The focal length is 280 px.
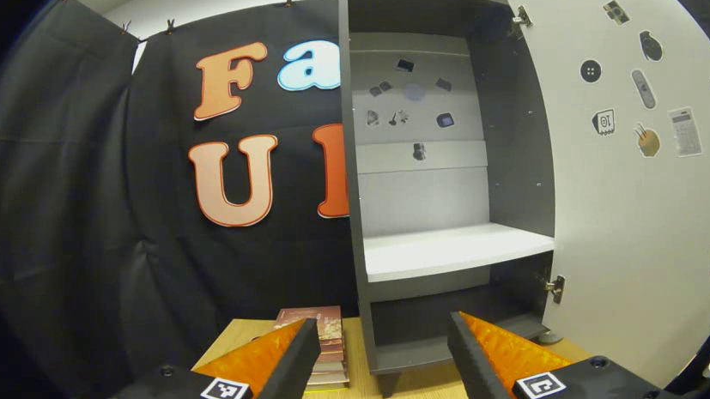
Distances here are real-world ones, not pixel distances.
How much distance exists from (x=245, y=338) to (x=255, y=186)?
0.567 m

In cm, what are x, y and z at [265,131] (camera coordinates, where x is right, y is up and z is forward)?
(-30.5, 25.8, 86.9)

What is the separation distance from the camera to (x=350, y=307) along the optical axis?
2.953 ft

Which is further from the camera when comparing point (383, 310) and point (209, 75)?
point (209, 75)

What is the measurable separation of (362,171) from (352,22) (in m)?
0.452

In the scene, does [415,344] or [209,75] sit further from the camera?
[209,75]

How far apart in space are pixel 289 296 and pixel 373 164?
0.596 meters

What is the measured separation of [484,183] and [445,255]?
14.52 inches

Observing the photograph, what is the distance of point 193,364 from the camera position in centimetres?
79.3

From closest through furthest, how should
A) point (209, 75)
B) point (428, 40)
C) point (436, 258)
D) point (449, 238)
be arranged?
point (436, 258) < point (449, 238) < point (428, 40) < point (209, 75)

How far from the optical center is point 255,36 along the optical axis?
2.866 feet

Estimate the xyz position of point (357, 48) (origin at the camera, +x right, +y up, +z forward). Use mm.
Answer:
(-1, 484, 668)

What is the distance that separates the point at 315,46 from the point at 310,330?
3.509ft

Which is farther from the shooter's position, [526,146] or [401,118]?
[401,118]

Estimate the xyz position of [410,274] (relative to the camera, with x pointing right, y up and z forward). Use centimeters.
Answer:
(8.1, -12.5, 38.4)

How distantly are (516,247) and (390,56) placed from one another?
64.8 centimetres

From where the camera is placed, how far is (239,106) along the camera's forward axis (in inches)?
34.02

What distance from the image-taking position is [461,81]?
2.258 ft

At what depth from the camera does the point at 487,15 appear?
0.479m

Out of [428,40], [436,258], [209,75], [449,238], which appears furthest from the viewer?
[209,75]

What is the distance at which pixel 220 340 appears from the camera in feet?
2.273

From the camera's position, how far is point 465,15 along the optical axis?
0.504m

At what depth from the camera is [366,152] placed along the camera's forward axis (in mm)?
682
